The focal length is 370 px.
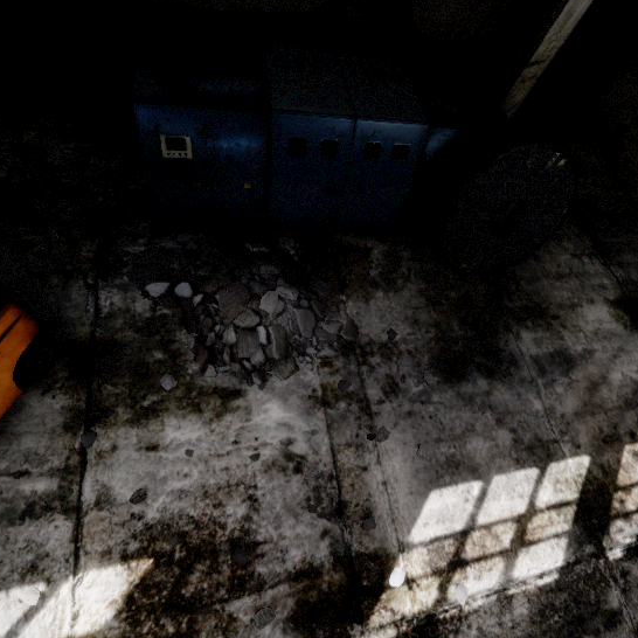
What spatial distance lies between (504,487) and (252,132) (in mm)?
5557

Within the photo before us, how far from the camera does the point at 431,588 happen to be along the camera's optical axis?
4208 mm

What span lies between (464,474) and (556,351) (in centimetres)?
275

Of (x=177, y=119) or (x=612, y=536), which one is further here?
(x=612, y=536)

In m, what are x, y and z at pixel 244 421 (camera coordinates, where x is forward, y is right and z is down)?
(4.62, -0.89, 1.24)

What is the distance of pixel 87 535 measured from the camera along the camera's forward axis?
3.89 meters

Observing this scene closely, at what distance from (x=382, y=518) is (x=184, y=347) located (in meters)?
3.20

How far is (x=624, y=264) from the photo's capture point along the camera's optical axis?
23.6 feet

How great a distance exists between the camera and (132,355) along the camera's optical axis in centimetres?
472

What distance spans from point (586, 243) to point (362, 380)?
574 centimetres

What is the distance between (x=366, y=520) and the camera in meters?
4.37

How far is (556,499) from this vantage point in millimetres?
4895

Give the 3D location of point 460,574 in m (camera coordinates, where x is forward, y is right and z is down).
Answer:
(4.32, 1.65, 2.96)

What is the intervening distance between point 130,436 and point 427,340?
4.07 meters

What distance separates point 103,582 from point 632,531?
6407mm

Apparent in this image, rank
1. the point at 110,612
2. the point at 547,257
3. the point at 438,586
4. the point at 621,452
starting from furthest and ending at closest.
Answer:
the point at 547,257
the point at 621,452
the point at 438,586
the point at 110,612

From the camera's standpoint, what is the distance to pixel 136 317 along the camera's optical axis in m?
4.94

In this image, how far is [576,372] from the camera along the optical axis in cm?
585

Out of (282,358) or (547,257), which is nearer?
(282,358)

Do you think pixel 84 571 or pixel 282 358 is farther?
pixel 282 358

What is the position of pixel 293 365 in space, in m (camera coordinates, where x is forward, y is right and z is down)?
(5.03, -0.33, 0.61)

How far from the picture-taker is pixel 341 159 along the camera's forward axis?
4.95m

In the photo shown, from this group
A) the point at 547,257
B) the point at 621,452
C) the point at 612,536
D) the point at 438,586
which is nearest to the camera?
the point at 438,586
